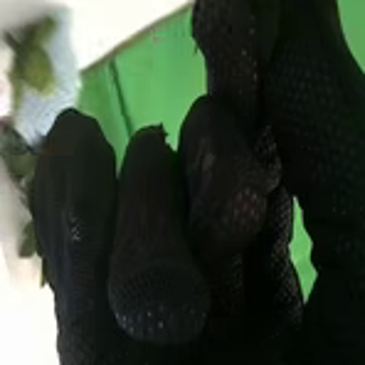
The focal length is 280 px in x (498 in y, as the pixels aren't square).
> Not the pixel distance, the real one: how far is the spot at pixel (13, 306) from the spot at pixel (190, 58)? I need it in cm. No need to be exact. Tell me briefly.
Roughly 242 cm in a straight line.
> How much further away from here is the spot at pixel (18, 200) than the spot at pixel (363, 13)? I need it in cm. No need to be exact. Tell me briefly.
180 cm more distance.
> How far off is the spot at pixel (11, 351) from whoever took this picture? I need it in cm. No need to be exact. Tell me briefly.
Depth: 272 cm.
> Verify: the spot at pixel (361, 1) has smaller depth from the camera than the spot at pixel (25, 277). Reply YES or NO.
YES.
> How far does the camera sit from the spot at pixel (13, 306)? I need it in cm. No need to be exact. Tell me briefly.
Estimated at 270 cm.
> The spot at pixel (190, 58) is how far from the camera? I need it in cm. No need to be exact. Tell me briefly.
116 cm.
